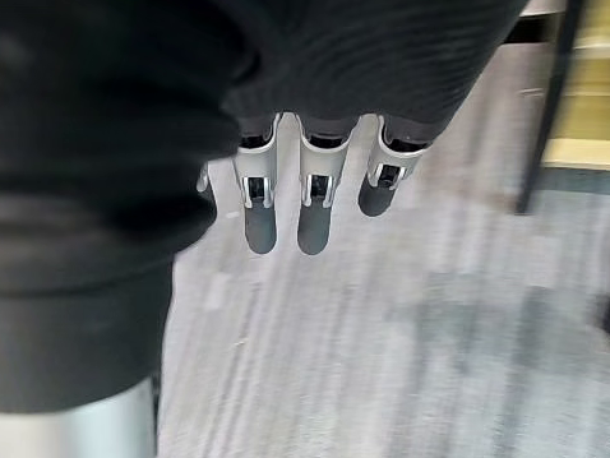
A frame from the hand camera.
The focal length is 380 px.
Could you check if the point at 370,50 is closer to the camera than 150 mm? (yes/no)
Yes
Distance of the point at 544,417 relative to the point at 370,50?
~57.4 cm
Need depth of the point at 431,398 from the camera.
~52.5 cm
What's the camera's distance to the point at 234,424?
~60.2 cm
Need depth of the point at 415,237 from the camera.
~60.7 cm
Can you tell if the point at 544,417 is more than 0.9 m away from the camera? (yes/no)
No
